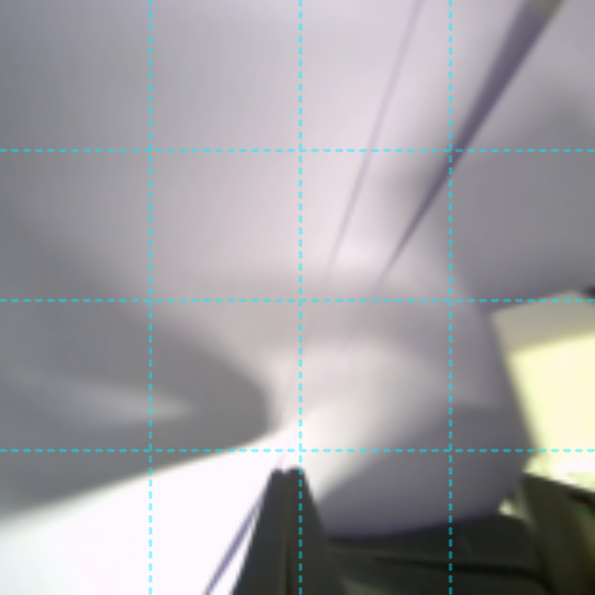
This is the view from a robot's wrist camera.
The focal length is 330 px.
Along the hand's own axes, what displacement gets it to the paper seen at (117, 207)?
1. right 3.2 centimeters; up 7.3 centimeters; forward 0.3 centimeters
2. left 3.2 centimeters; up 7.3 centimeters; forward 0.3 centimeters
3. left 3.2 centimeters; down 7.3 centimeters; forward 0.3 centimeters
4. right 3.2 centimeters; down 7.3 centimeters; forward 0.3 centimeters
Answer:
2. left 3.2 centimeters; up 7.3 centimeters; forward 0.3 centimeters
